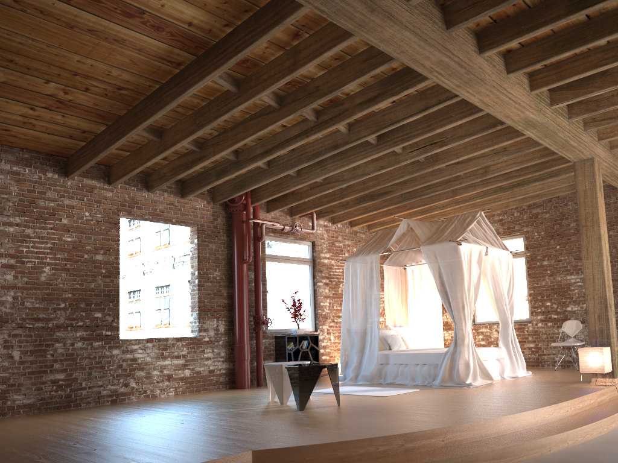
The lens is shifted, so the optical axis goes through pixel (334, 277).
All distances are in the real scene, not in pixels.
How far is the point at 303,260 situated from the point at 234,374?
107 inches

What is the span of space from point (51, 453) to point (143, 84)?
367 centimetres

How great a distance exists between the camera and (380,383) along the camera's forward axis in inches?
341

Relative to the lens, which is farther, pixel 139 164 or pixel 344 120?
pixel 139 164

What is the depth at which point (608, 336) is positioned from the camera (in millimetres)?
7176

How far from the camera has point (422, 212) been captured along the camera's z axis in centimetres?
1098

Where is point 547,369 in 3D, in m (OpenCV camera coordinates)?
(3.91, 1.70, 9.81)

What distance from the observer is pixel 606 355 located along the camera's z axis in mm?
6965

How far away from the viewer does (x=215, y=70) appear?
16.1 feet

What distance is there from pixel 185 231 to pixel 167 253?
2.11 metres

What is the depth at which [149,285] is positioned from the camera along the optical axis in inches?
1220

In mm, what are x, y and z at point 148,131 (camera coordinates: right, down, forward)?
(-2296, -1782, 6501)

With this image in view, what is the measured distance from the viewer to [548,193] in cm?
1040

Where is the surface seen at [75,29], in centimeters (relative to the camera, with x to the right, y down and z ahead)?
(-224, -213, 456)

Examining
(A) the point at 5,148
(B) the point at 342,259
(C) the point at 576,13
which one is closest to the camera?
(C) the point at 576,13

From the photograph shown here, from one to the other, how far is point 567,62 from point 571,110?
4.03 ft

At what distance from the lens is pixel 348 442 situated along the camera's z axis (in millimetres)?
4120

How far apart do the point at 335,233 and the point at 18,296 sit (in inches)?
240

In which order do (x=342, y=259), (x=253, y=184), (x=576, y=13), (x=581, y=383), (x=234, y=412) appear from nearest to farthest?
(x=576, y=13) → (x=234, y=412) → (x=581, y=383) → (x=253, y=184) → (x=342, y=259)

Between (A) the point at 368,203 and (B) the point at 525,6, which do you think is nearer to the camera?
(B) the point at 525,6

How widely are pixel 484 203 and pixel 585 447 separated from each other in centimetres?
661

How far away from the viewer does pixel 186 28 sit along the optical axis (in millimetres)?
4679

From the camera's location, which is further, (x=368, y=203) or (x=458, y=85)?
(x=368, y=203)
